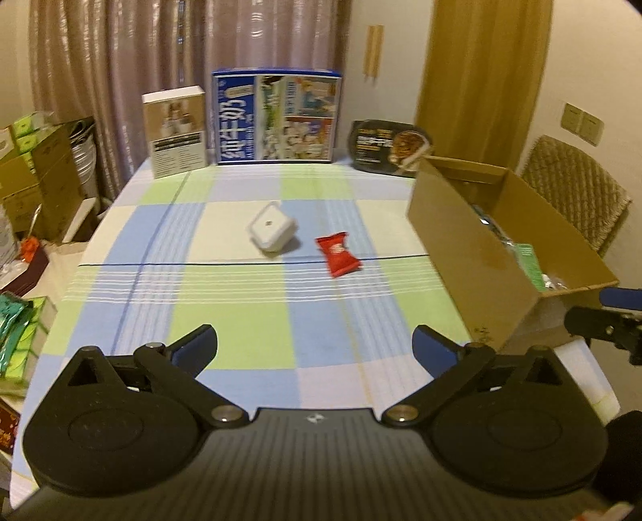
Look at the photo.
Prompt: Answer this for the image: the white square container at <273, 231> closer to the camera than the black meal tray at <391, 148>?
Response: Yes

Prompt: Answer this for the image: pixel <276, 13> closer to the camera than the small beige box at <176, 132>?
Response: No

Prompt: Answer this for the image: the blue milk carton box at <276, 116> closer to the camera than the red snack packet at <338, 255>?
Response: No

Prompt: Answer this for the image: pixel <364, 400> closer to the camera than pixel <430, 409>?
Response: No

